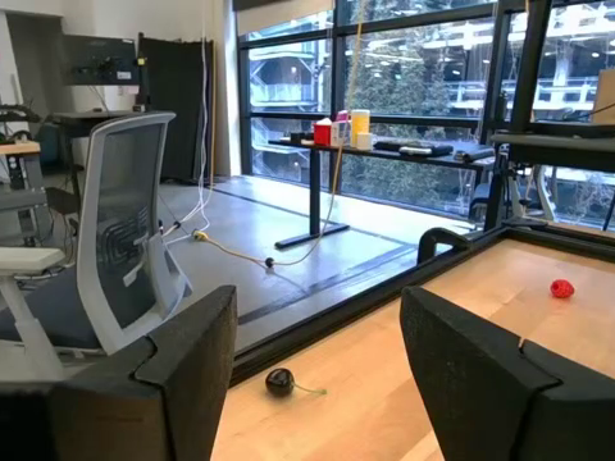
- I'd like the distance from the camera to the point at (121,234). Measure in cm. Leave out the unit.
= 118.1
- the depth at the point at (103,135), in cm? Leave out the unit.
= 94.3
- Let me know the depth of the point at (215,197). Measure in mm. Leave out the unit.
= 4464
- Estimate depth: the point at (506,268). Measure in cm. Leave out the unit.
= 63.9
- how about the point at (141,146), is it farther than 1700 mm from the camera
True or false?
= False.
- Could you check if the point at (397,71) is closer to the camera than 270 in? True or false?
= True.
